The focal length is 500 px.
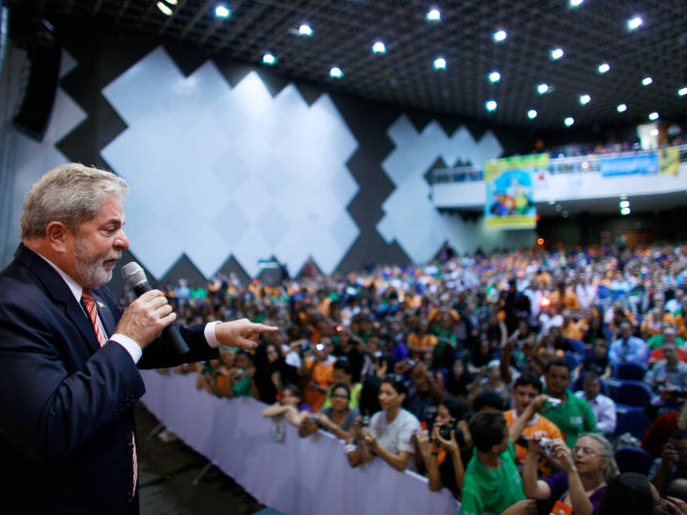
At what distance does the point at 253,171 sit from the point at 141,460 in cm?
941

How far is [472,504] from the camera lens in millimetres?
2140

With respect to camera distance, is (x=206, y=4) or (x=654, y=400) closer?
(x=654, y=400)

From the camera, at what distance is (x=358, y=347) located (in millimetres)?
5010

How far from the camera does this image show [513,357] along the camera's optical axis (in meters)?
4.98

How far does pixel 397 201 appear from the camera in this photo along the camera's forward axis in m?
16.6

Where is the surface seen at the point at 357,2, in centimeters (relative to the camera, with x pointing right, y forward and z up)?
(26, 982, 503)

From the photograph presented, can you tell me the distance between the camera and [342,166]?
1520cm

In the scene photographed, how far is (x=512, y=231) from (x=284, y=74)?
36.1ft

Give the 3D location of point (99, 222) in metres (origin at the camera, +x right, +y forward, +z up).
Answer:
(-0.50, 1.00, 0.07)

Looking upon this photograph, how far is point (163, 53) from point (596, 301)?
10476 mm

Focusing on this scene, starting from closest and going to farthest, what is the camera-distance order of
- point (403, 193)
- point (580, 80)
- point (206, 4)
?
point (580, 80), point (206, 4), point (403, 193)

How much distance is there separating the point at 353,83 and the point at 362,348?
37.1 feet

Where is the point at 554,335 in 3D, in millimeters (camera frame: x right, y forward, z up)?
(2410, 5731, -896)

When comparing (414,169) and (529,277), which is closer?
(529,277)

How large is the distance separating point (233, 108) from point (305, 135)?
7.80ft

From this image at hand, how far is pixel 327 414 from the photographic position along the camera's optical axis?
3534mm

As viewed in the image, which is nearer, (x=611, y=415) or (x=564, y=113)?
(x=611, y=415)

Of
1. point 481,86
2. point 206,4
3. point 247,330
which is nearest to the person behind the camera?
point 247,330

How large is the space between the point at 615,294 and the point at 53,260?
928 centimetres

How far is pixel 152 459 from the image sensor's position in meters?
4.66

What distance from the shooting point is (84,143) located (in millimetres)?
10346

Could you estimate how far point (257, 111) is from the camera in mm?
13167
